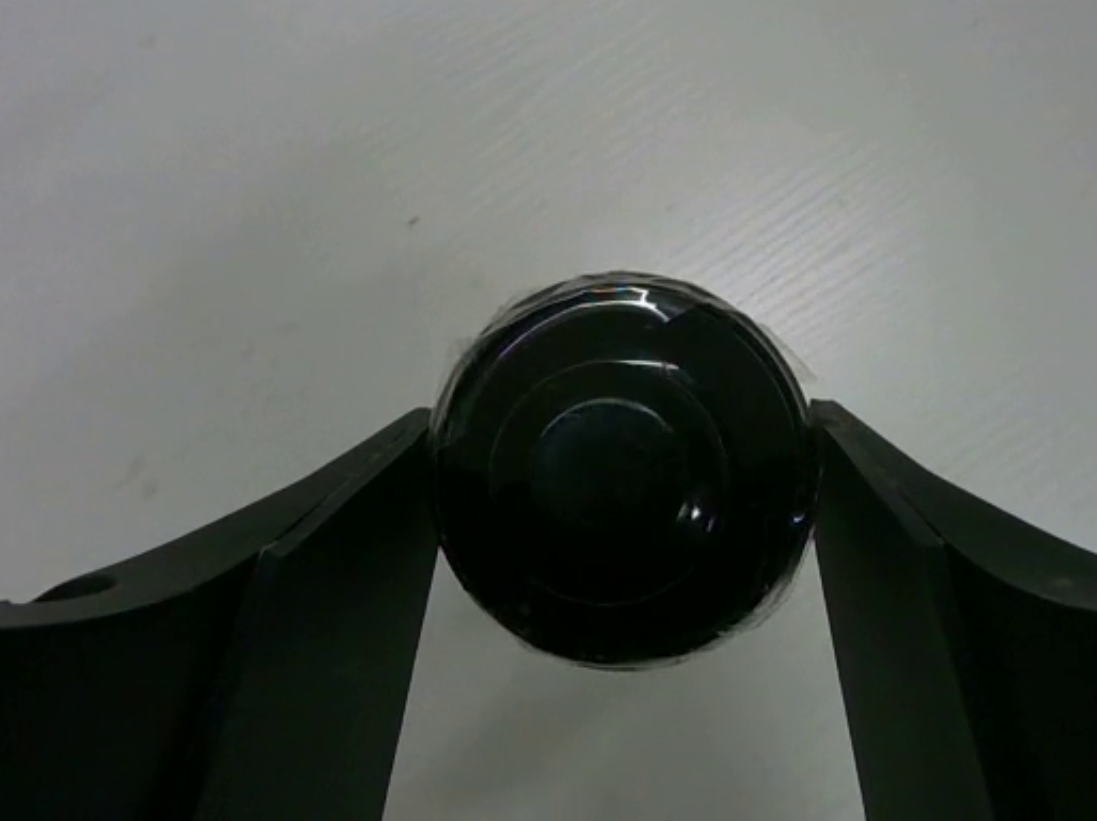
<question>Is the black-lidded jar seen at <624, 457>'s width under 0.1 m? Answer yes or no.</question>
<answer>yes</answer>
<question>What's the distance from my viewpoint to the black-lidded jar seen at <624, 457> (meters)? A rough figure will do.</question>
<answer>I'd say 0.12 m.</answer>
